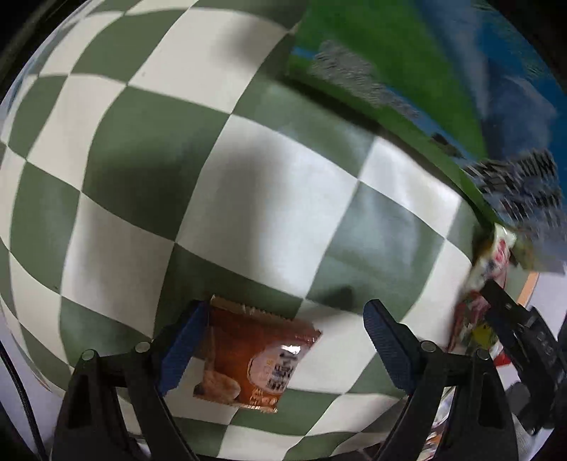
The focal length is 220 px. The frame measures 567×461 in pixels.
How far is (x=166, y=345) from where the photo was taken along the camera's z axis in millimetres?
71

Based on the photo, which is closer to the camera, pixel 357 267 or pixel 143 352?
pixel 143 352

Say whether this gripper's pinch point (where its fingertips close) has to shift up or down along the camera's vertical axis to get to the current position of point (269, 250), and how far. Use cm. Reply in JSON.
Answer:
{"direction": "up", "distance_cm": 3.0}

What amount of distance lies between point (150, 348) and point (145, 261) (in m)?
0.057

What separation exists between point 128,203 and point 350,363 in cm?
17.5

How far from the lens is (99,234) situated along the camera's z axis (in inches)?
3.90

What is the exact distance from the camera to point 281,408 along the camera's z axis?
0.134m

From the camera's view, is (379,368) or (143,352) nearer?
(143,352)

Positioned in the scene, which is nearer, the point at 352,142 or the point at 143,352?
the point at 143,352

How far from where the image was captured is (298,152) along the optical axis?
0.356ft

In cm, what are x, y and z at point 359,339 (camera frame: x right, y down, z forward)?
(5.0, 6.6, 12.9)

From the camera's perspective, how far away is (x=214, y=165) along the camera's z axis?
0.343 ft

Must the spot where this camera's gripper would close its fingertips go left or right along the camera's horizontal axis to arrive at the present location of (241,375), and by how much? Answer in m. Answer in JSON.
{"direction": "left", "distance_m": 0.025}

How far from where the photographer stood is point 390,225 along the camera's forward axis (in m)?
0.118

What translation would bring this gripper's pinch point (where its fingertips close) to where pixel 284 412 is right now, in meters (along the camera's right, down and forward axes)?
(0.000, 0.102, 0.004)

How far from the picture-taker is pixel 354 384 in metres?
0.138

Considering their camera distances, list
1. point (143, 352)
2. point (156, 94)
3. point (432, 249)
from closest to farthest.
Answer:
point (143, 352)
point (156, 94)
point (432, 249)

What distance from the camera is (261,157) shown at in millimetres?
107

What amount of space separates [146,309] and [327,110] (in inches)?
6.34

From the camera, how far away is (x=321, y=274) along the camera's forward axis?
0.120 metres

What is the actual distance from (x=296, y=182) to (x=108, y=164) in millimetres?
115

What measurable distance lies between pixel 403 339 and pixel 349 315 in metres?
0.053

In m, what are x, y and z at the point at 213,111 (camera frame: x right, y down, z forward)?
(-0.039, -0.071, 0.100)

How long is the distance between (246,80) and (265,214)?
8.0 centimetres

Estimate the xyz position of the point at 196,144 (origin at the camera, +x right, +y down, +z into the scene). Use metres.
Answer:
(-0.047, -0.051, 0.102)

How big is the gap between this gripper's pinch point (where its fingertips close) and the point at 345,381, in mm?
85

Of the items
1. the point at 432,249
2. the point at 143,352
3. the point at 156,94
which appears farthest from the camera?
the point at 432,249
